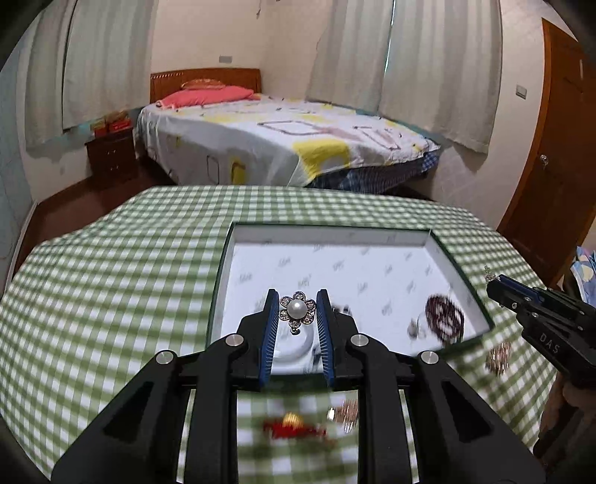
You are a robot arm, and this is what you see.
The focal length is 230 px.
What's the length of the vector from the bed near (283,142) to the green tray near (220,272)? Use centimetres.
about 42.7 centimeters
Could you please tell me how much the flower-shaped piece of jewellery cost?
The photo can't show its price.
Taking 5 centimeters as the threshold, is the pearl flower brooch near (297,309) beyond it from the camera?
yes
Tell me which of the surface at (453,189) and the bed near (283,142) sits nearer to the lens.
the bed near (283,142)
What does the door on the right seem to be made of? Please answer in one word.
Wood
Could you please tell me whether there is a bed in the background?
Yes, there is.
